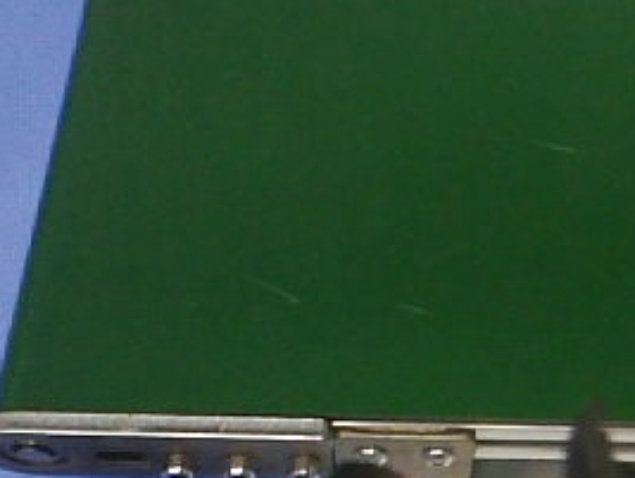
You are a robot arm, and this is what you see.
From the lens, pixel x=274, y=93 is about 32.5 centimeters away.
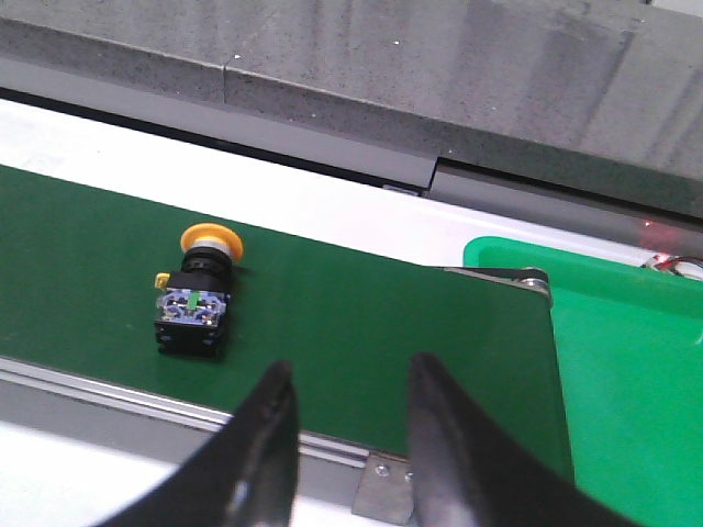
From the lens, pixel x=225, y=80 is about 51.5 centimeters away.
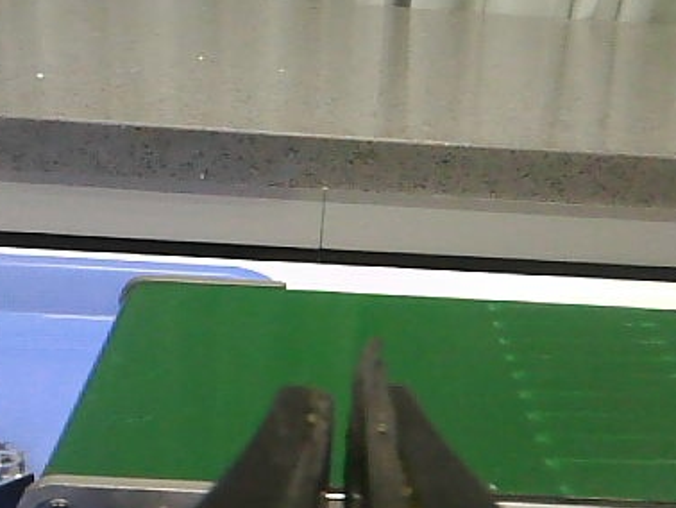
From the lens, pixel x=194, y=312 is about 41.7 centimeters away.
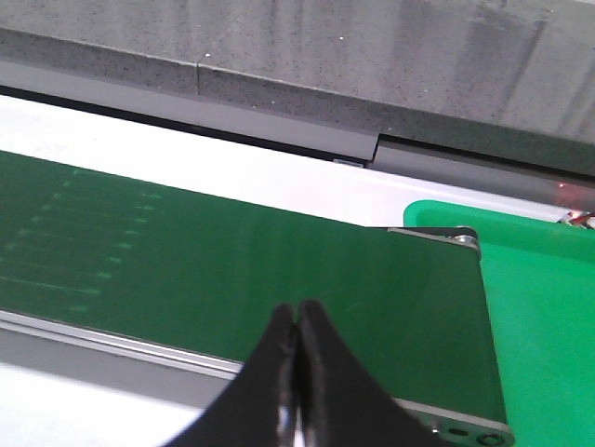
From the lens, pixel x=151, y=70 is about 52.5 centimeters away.
